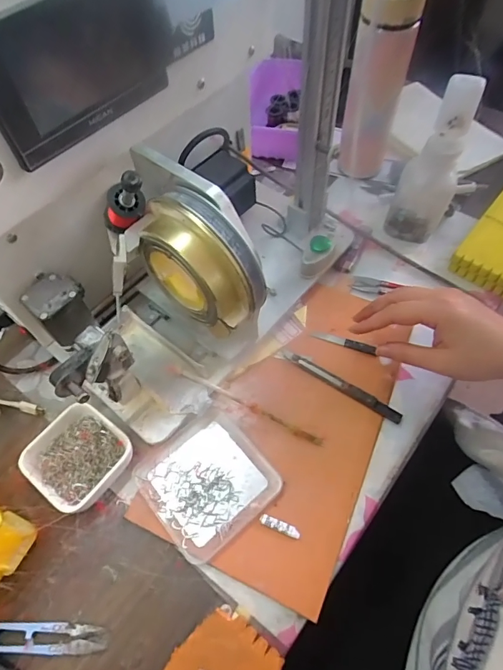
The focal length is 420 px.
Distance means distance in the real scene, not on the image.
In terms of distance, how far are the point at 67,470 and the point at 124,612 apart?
132mm

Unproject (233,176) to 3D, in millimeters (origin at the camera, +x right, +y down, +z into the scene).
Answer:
(-19, -169, 451)

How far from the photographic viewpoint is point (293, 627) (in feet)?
1.128

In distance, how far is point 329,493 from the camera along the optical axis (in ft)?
1.291

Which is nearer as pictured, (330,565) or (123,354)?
(123,354)

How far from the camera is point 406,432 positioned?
422mm

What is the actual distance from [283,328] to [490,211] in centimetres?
30.7

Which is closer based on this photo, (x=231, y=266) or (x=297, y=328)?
(x=231, y=266)

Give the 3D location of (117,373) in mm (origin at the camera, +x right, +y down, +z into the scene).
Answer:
(-108, 31, 340)

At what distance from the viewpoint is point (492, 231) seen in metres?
0.515

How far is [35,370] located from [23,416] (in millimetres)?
51

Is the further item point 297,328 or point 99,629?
point 297,328

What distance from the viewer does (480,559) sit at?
375mm

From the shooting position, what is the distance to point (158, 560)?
1.219 ft

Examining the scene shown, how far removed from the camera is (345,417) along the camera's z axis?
16.90 inches

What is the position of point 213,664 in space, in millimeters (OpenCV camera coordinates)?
(-29, 252, 324)

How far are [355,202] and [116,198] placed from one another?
376 millimetres

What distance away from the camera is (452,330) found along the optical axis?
0.364 meters

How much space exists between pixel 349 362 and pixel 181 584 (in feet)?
0.876

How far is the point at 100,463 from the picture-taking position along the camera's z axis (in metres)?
0.401

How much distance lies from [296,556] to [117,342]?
237mm

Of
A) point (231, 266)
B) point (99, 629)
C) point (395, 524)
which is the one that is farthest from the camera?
point (395, 524)

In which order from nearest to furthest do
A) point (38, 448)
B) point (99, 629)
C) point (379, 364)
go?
point (99, 629) → point (38, 448) → point (379, 364)
